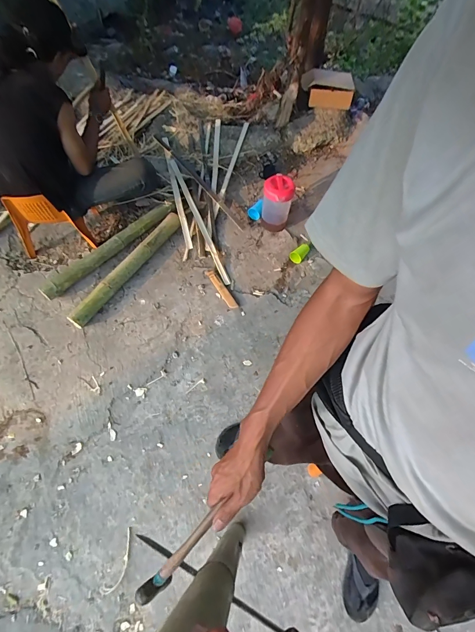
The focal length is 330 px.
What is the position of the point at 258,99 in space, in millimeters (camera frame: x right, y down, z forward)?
(156, -1646, 2473)

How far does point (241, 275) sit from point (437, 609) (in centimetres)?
152.4

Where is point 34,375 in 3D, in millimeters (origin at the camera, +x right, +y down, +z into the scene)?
(-914, 268, 1467)

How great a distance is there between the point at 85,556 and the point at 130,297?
1.08 m

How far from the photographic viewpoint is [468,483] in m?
0.28

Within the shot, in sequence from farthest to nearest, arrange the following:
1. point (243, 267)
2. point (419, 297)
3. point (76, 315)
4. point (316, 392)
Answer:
1. point (243, 267)
2. point (76, 315)
3. point (316, 392)
4. point (419, 297)

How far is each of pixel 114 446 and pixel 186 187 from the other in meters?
1.49

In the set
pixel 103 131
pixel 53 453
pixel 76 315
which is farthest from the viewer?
pixel 103 131

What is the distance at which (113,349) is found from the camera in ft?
5.01

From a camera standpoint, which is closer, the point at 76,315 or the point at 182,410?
the point at 182,410

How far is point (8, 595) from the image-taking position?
1103 mm

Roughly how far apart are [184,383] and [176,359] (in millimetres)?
124

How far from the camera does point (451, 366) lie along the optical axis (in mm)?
252

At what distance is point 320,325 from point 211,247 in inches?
59.06

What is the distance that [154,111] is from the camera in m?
2.40

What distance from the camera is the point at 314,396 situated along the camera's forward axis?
20.35 inches

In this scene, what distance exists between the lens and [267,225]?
1943mm

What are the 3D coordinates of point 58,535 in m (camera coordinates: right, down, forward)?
(-0.649, 0.796, 1.179)

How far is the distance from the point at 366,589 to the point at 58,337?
159.7cm

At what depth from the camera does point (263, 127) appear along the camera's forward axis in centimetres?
219.4

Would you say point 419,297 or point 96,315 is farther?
point 96,315

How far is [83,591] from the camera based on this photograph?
3.646 feet

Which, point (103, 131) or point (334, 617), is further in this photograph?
point (103, 131)
